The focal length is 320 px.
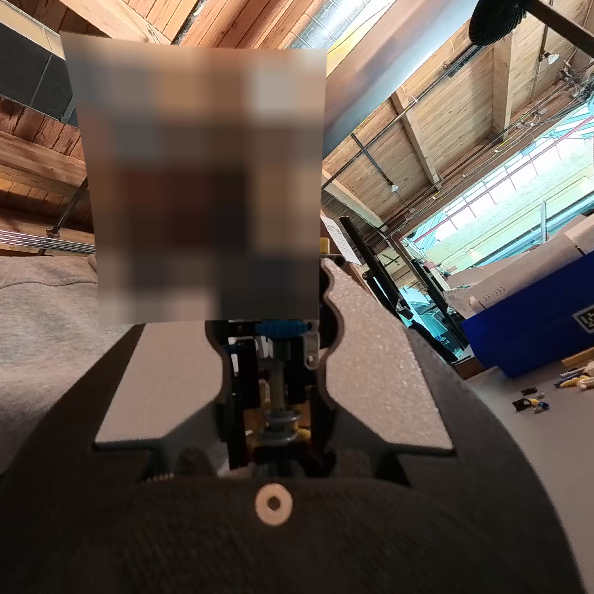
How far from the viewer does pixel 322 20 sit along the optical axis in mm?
1873

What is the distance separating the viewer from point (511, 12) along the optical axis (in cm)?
147.8

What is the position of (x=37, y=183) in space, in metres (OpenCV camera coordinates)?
(-1.978, -0.862, 2.208)

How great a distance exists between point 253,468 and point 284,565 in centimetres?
10.3

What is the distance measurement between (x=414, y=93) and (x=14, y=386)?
4717 millimetres

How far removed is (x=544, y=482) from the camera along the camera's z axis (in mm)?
206

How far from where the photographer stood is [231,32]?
7.705 feet

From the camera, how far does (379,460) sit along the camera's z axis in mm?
67

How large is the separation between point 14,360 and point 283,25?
316.0 cm

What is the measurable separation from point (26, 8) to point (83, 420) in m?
2.826

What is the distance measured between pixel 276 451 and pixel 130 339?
0.271 feet

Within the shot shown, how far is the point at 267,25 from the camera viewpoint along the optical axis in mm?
2427

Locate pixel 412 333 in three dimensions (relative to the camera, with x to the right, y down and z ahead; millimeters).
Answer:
(32, 10, 93)

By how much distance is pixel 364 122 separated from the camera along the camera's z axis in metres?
3.964

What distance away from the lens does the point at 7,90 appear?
1.333 m

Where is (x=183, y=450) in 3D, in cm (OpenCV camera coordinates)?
(-2.2, 2.9, 6.0)

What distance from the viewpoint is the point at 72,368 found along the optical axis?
207mm
